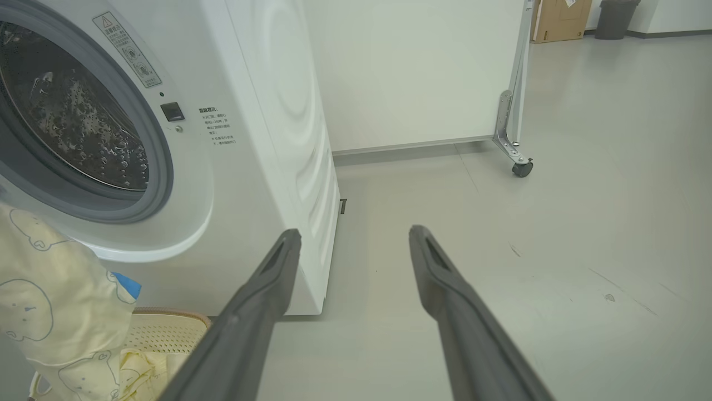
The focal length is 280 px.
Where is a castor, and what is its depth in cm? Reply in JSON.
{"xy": [522, 167], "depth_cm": 86.7}
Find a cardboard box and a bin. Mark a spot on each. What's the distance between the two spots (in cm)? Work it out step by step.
Cardboard box: pixel (558, 20), depth ≈ 223.6 cm
Bin: pixel (615, 17), depth ≈ 216.1 cm
Gap in the image plane ≈ 45.5 cm
Depth gap = 223.6 - 216.1 = 7.5 cm
Distance = sqrt(gap in the image plane^2 + depth gap^2) = sqrt(45.5^2 + 7.5^2) = 46.1 cm
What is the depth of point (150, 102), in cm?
32.3
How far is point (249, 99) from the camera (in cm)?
32.6
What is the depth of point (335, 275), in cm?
67.4
